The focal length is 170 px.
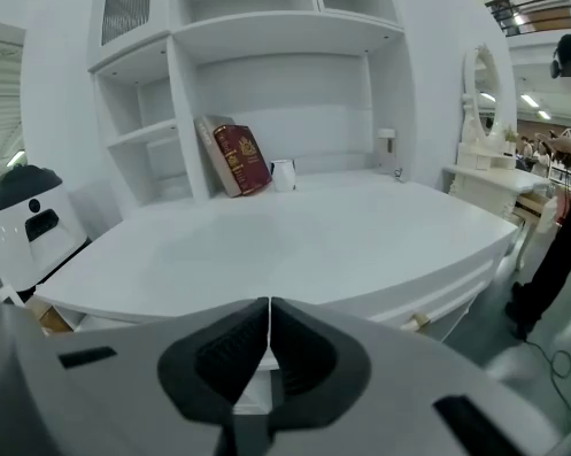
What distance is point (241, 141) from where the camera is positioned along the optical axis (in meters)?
0.521

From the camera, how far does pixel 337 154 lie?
27.99 inches

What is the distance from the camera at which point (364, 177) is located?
618 mm

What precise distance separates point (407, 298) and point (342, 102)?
29.50 inches

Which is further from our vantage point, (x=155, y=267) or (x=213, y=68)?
(x=213, y=68)

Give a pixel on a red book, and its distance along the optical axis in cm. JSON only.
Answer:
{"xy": [240, 157], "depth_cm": 50.1}

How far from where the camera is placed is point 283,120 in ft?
2.039

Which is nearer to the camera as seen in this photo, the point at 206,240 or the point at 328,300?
the point at 328,300

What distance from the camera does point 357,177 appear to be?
0.629 metres

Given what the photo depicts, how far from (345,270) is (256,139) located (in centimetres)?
62.4

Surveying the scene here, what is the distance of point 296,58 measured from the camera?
19.98 inches

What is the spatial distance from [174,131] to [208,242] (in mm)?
467

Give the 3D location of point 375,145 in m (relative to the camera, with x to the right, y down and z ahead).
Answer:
(0.418, -0.369, 0.701)

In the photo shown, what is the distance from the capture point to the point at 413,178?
1.755 ft

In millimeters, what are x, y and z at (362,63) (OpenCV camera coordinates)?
(356, -702, 537)

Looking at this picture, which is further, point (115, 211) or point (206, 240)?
point (115, 211)

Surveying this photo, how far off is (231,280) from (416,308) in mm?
274

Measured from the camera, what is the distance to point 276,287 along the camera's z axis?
197 millimetres
